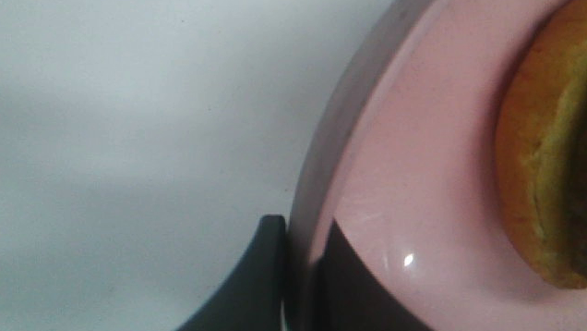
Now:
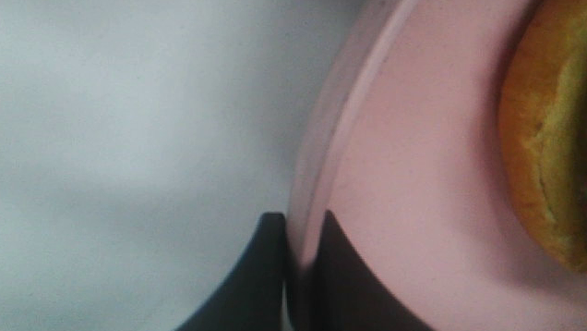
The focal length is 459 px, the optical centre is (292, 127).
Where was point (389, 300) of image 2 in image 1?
on the gripper
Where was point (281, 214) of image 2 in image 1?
on the gripper
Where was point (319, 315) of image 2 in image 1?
on the gripper
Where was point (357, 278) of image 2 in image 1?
on the gripper
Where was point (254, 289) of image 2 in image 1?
on the gripper
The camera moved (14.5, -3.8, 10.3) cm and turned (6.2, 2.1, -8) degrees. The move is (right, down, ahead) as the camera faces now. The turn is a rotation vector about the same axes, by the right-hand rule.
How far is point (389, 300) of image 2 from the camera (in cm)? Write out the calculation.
In image 1: it moves with the camera, so can't triangulate
Depth by eye ≈ 7.9 cm
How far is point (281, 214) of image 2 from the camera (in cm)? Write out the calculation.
In image 1: it moves with the camera, so can't triangulate
Depth by eye ≈ 11.7 cm
